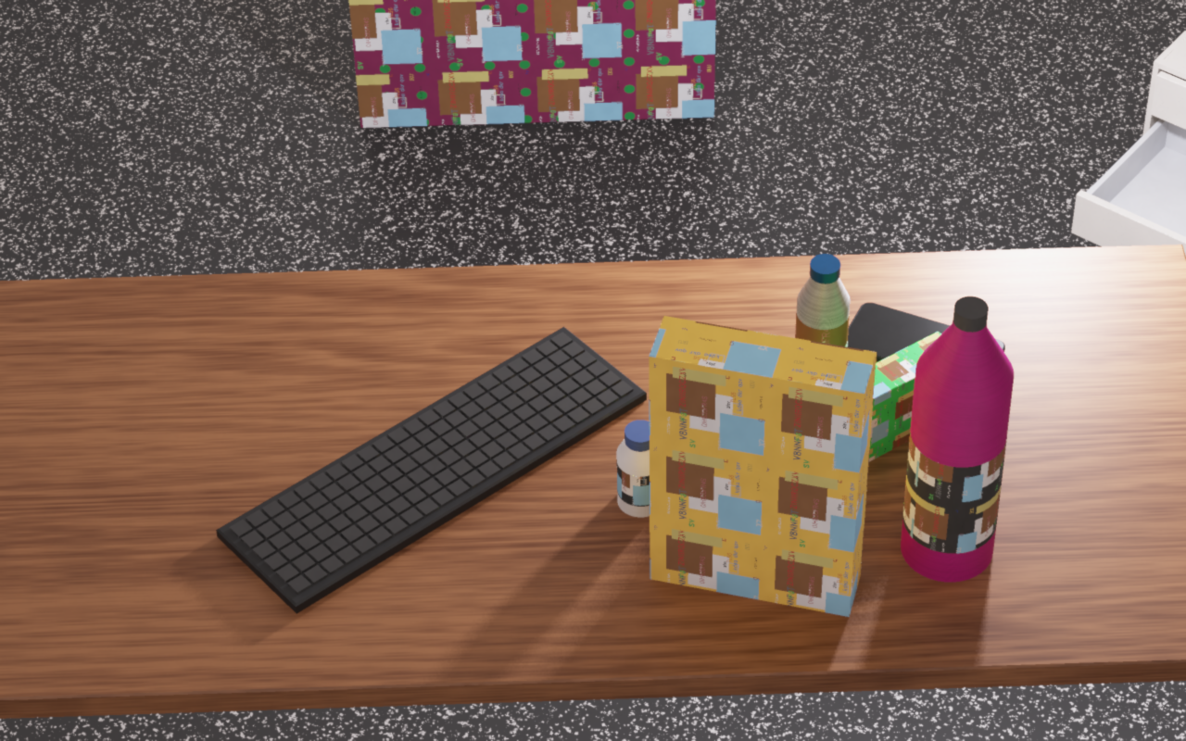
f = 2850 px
**I'd like the distance from the camera to the spot at (x=645, y=546). Answer in m. Tell me briefly.**
Somewhere near 2.72 m.

**I'd like the distance from the camera to the spot at (x=727, y=584). Answer in m. Tell me briefly.**
Somewhere near 2.66 m.

**I'd like the distance from the camera to the keyboard at pixel (x=429, y=469). Answer in m. Tell me briefly.**
Somewhere near 2.78 m.

